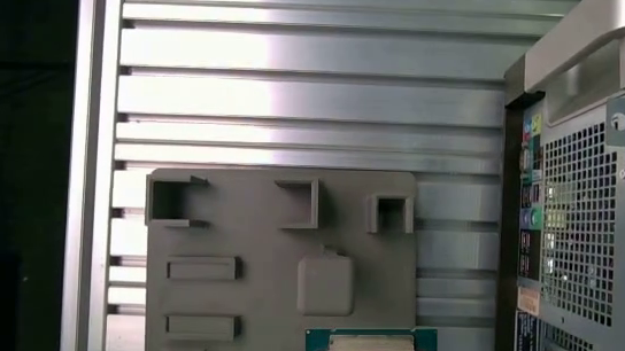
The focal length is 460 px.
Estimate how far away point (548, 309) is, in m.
0.305
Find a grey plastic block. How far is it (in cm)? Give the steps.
Pixel: (283, 263)
Edge pixels: (147, 297), (415, 297)
Size in pixels = 415 - 147 = 268 px
Actual size ≈ 21.7 cm
Depth = focal length · actual size / size in pixels = 460 · 21.7 / 268 = 37.2 cm
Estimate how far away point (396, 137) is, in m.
0.380
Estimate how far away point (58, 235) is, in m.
1.210
